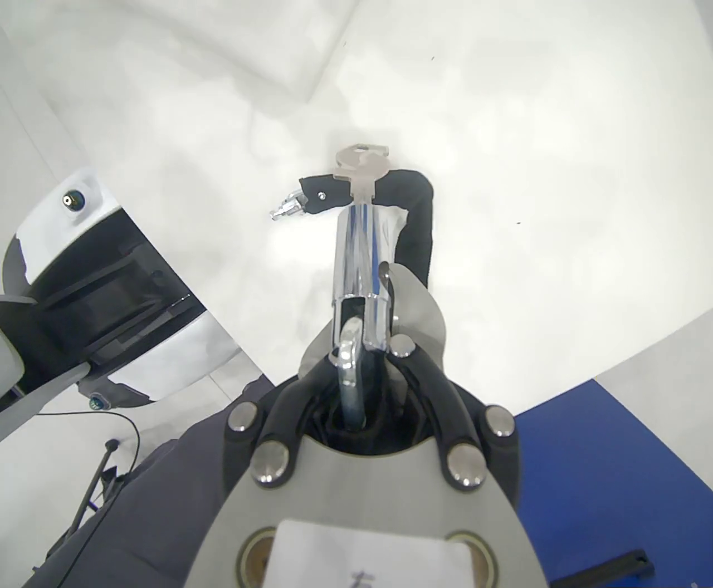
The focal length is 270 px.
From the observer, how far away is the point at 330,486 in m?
0.056

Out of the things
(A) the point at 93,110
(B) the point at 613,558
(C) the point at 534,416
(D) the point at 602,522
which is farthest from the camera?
(C) the point at 534,416

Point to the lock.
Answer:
(359,261)

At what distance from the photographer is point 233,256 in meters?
0.279

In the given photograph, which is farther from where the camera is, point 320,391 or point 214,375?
point 214,375

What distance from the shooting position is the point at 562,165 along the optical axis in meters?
0.241

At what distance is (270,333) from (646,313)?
1.389 ft

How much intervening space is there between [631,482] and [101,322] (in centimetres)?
110.0

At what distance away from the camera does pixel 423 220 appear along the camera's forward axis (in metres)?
0.251

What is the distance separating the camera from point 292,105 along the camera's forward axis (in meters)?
0.233

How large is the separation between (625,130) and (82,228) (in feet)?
3.066

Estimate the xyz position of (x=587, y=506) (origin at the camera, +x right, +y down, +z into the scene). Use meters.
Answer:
(0.318, 0.317, 0.354)

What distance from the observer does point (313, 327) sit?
304 mm

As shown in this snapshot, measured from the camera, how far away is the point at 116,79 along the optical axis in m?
0.224

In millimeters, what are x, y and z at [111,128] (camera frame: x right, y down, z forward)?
(-249, -155, 238)

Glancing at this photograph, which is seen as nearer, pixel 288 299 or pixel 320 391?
pixel 320 391

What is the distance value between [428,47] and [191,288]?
329 millimetres

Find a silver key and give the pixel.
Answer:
[362, 162]

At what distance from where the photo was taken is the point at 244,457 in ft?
0.214
